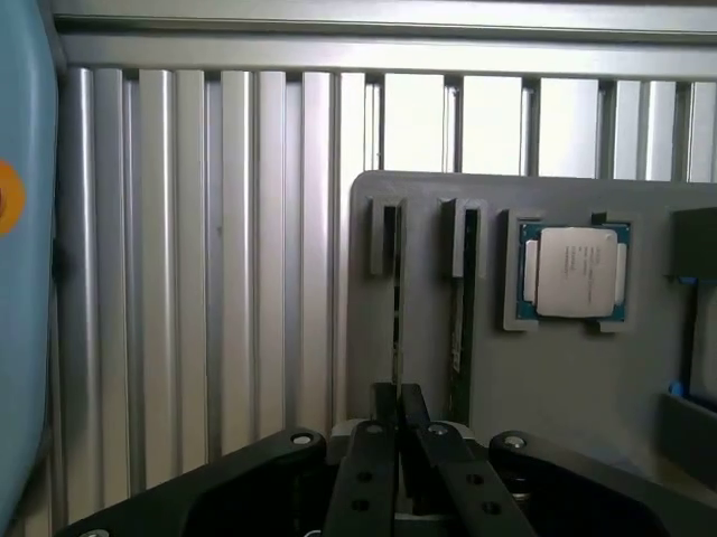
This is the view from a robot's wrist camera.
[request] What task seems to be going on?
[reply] Handling computer parts in a holder
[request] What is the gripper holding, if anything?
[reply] It's unclear; possibly nothing
[request] I'd like the distance from the camera to the point at <45, 472>.
[reply] Somewhere near 22.2 cm.
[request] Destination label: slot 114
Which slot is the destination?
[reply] Slot 114
[request] Estimate the distance from the camera to the grey holder at <560, 379>.
[reply] It's about 22.0 cm away.
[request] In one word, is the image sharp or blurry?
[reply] Sharp
[request] depth of the processor chip at <575, 273>
[reply] I'd estimate 20.3 cm.
